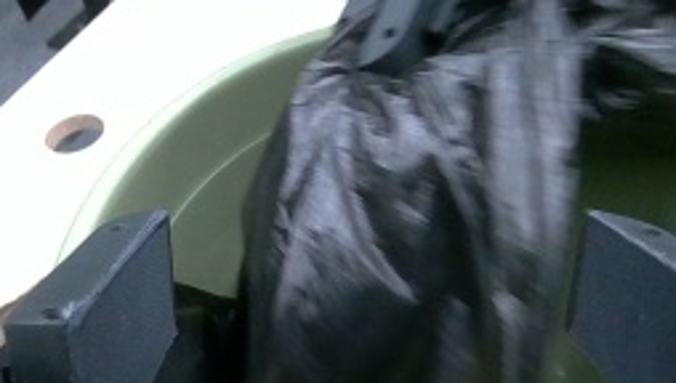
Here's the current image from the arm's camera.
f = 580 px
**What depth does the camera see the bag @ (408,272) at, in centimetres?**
13.0 centimetres from the camera.

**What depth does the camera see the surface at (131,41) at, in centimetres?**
55.6 centimetres from the camera.

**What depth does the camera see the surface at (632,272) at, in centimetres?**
8.6 centimetres from the camera.

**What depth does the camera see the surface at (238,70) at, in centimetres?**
19.6 centimetres from the camera.

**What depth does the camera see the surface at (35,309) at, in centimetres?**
6.7 centimetres from the camera.

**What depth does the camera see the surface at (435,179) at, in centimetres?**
13.4 centimetres from the camera.

